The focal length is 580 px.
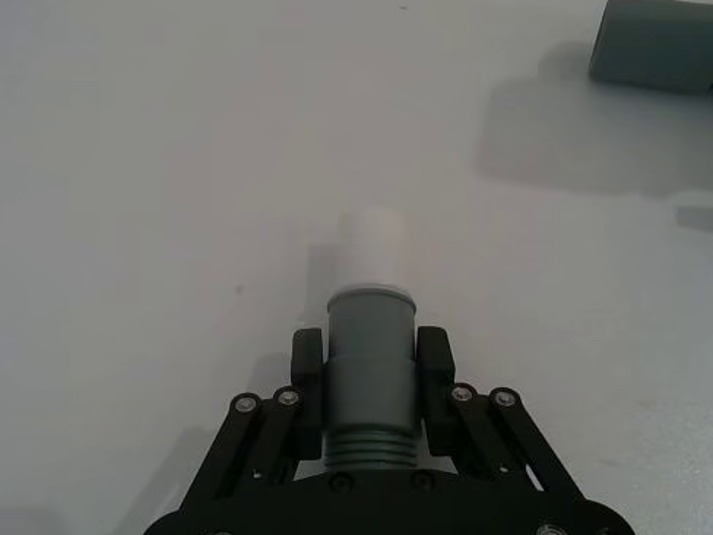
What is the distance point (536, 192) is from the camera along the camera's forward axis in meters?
0.176

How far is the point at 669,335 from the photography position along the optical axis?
0.154 metres

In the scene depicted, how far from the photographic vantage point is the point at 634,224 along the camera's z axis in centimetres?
17.1

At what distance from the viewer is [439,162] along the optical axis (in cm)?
18.0

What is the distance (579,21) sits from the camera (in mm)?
217

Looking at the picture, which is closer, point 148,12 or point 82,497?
point 82,497

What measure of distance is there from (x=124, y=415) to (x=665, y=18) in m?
0.197

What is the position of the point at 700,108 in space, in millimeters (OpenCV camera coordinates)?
(117, -54, 197)

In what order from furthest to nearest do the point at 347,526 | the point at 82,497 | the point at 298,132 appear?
the point at 298,132, the point at 82,497, the point at 347,526

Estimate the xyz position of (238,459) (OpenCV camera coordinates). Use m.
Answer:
(-0.025, 0.040, 0.118)

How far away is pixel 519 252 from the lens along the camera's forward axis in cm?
16.5

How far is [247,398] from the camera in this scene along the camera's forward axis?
0.442 feet

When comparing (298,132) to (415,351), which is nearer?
(415,351)

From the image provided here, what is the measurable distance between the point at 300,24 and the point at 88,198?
0.099 m

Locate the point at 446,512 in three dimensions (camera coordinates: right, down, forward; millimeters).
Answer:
(15, 40, 93)

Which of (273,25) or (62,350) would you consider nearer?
(62,350)

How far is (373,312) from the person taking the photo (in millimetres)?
145

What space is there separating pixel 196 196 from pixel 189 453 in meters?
0.078

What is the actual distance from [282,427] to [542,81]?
0.149 meters

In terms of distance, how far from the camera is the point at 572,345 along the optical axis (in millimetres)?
151

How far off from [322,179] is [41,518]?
118 millimetres

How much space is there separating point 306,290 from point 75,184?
8.2cm

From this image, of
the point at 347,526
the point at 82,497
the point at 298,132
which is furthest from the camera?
the point at 298,132
